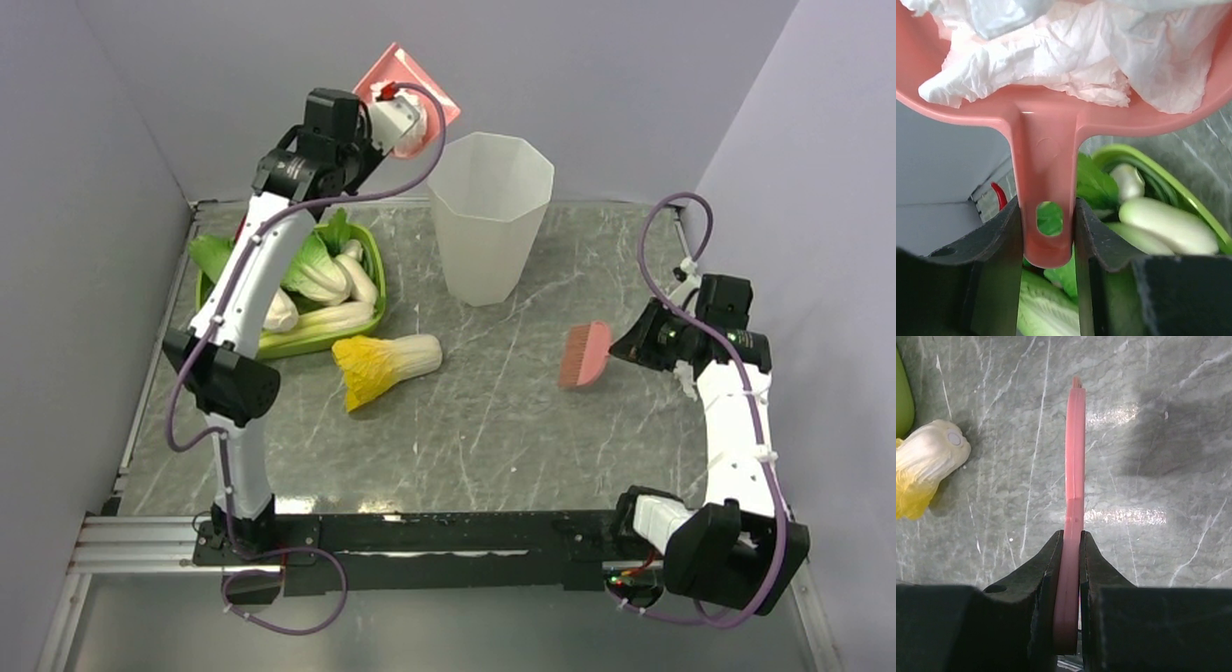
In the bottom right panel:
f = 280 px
Q: Checking: how far is the brush seen at (x=1075, y=462) from my camera right now?
A: The brush seen at (x=1075, y=462) sits about 14.5 cm away.
Q: Checking: how far is the surface at (x=1057, y=523) from my camera right now?
A: The surface at (x=1057, y=523) sits about 37.8 cm away.
Q: Checking: how far is the surface at (x=1152, y=426) from my camera right now?
A: The surface at (x=1152, y=426) sits about 27.6 cm away.
